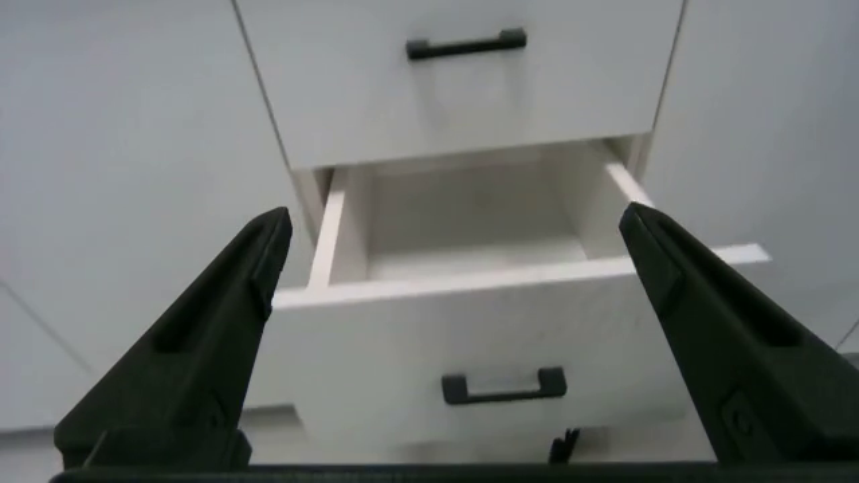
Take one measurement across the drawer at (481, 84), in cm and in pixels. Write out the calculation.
Real span: about 35.5 cm
Opposite edges: (263, 84), (662, 84)
Apparent span = 662 - 263 = 399 px
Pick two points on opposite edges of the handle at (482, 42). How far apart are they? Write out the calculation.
Real span: about 9.7 cm
Opposite edges: (407, 51), (526, 38)
Apparent span = sqrt((526 - 407)^2 + (51 - 38)^2) = 120 px
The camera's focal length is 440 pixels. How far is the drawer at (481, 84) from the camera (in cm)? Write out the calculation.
Depth = focal length * real span / apparent span = 440 * 35.5 / 399 = 39.1 cm
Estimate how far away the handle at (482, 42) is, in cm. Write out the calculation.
Depth = focal length * real span / apparent span = 440 * 9.7 / 120 = 35.6 cm
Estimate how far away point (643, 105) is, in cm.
40.8
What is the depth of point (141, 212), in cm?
46.7
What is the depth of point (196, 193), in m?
0.454
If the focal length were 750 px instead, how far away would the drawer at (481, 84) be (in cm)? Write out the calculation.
Depth = focal length * real span / apparent span = 750 * 35.5 / 399 = 66.7 cm
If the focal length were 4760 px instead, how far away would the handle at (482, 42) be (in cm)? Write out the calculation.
Depth = focal length * real span / apparent span = 4760 * 9.7 / 120 = 384.8 cm
